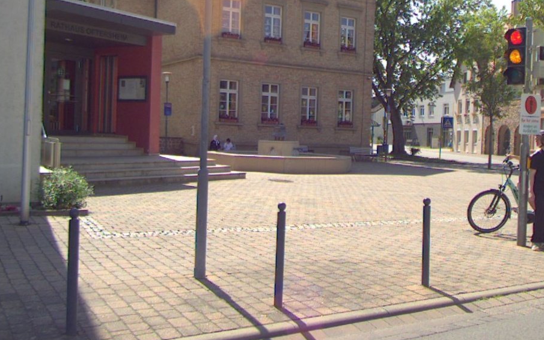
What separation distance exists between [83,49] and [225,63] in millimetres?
12341

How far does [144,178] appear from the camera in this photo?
14376 millimetres

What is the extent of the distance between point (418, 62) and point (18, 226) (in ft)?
121

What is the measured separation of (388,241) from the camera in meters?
8.53

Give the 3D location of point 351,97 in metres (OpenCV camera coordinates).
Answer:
(4.67, -4.14, 34.64)

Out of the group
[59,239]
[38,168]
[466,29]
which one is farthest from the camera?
[466,29]

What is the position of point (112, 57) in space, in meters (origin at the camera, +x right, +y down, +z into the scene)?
(-5.06, -3.43, 18.67)

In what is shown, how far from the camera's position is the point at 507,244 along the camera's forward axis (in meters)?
8.43

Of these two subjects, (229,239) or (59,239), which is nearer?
(59,239)

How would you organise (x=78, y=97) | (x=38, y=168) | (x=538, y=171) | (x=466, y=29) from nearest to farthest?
(x=538, y=171), (x=38, y=168), (x=78, y=97), (x=466, y=29)

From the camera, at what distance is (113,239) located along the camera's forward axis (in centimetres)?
750

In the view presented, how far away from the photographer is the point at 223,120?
30.5m

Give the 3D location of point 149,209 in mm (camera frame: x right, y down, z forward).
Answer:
(-2085, 638, 10157)

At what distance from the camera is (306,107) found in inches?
1572

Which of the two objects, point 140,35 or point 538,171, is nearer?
point 538,171

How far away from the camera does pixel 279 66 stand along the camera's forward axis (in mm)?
32069

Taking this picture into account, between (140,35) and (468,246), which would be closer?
(468,246)

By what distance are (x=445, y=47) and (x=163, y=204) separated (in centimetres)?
3434

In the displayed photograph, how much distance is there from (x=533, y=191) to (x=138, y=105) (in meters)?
12.4

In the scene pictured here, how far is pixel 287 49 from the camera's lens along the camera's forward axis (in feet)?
106

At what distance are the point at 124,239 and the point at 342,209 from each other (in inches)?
190

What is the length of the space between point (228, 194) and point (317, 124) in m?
21.2

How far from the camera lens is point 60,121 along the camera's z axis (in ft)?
67.1
